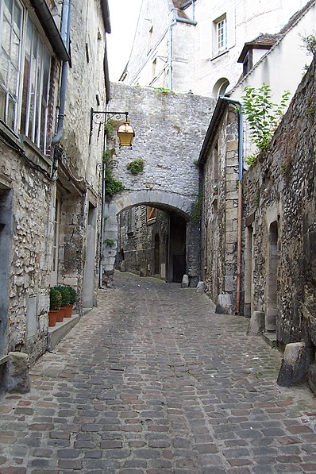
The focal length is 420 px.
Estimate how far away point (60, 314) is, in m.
6.48
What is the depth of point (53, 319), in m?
5.90
